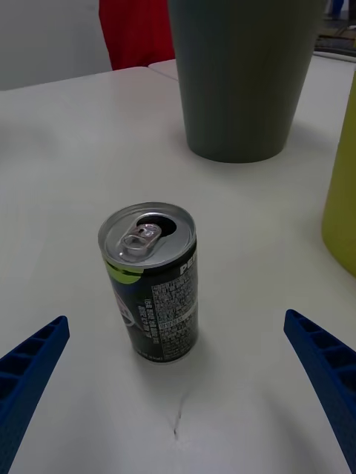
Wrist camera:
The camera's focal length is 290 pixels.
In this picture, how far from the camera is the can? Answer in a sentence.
The distance between the camera and the can comes out to 0.151 meters.
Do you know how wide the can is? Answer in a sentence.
The physical width of the can comes out to 0.049 meters.
